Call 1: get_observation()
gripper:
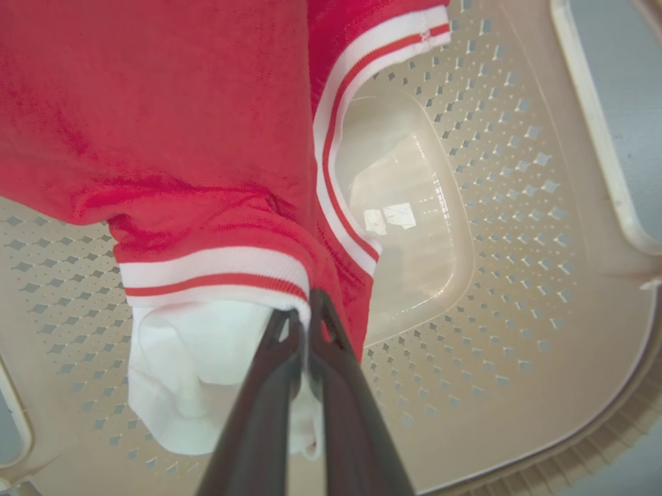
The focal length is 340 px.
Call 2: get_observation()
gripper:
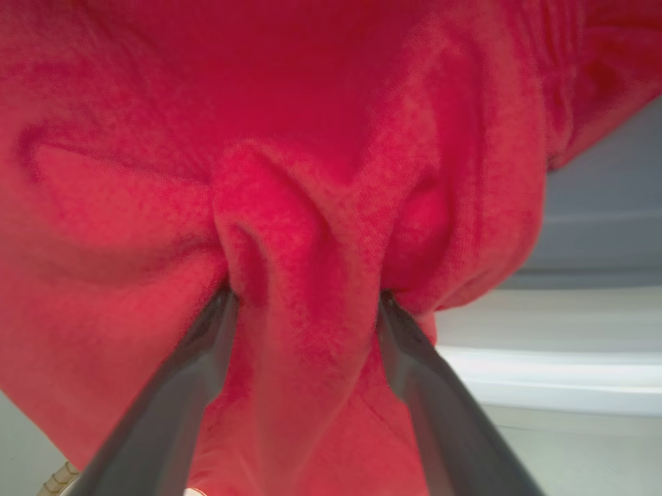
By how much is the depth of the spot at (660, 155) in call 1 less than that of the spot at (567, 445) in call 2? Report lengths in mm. 116 mm
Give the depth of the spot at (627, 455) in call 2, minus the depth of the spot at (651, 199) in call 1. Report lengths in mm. 125 mm
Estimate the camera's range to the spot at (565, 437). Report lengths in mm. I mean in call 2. 378 mm
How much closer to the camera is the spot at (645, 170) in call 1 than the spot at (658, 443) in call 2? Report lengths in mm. 147 mm
